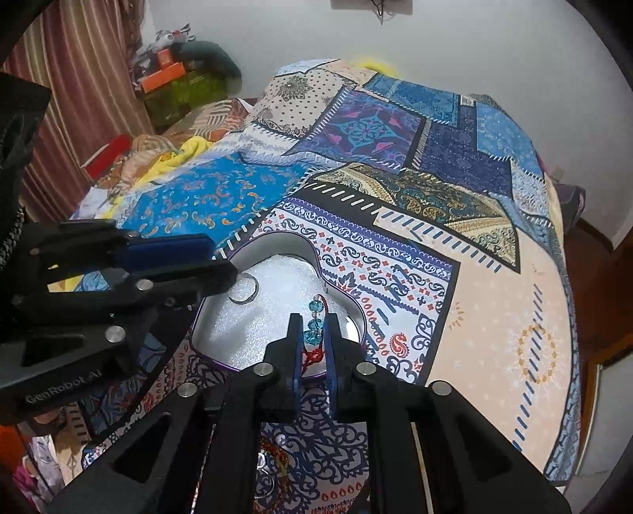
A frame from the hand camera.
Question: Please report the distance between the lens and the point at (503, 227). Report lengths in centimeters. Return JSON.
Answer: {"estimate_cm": 21.0}

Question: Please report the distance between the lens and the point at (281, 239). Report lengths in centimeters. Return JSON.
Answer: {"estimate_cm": 16.9}

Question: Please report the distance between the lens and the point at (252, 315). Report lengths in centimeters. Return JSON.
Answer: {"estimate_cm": 14.7}

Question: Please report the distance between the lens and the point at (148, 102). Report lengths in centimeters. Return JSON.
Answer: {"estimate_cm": 114.2}

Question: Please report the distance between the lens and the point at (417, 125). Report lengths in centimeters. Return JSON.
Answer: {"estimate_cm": 42.6}

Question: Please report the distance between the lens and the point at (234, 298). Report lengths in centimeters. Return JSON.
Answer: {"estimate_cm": 15.1}

